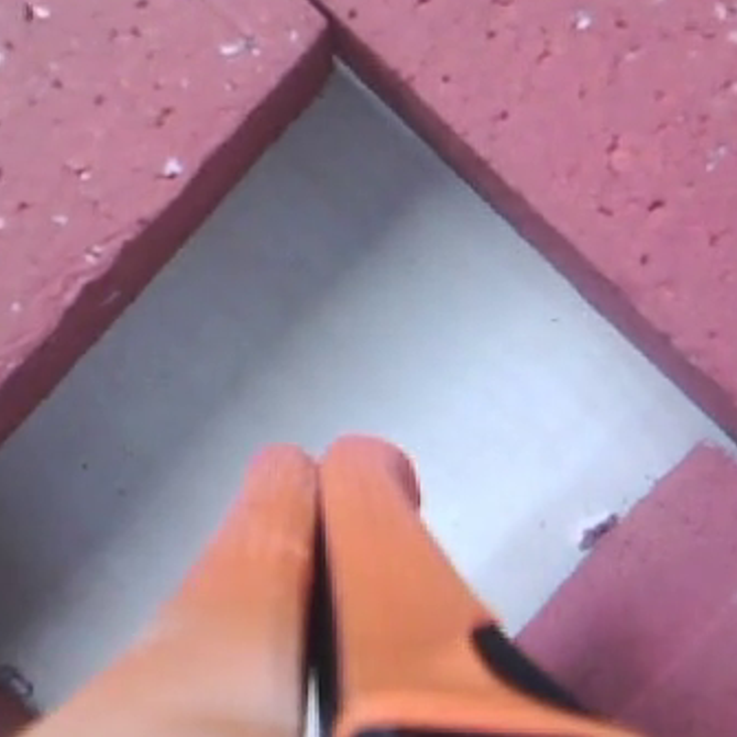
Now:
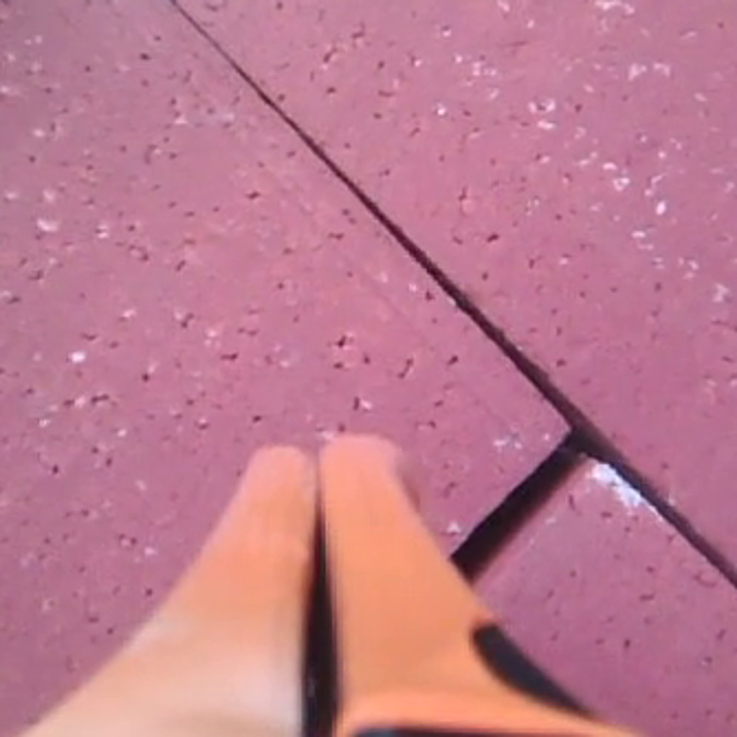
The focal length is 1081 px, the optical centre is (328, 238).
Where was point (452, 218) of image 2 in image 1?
[597, 180]
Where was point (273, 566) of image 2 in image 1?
on the gripper
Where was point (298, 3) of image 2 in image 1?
out of view
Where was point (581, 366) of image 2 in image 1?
out of view
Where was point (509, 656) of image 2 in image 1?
on the gripper
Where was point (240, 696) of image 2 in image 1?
on the gripper
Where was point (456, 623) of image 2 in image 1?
on the gripper
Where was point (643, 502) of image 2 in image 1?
out of view
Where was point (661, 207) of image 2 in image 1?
out of view
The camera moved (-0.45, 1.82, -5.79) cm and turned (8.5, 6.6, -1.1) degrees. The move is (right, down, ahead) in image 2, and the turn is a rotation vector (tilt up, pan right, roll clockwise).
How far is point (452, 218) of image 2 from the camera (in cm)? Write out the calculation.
Same point in image 1: (597, 180)
Lens distortion: small
Corrected for the turn = (597, 180) rotated by (-8.5, -6.6, 1.1) degrees = (468, 344)
Parallax in y = 344 - 218 = 126 px
Pixels from centre = 344 - 238 = 106 px
Depth = (focal length · move down - pixels from centre · move ahead) / parallax = (1081 · 1.82 - 106 · (-5.79)) / 126 = (1967.42 - (-613.74)) / 126 = 2581.16 / 126 = 20.5 cm
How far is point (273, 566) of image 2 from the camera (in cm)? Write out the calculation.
Same point in image 1: it moves with the camera, so can't triangulate
Estimated depth ≈ 8.9 cm
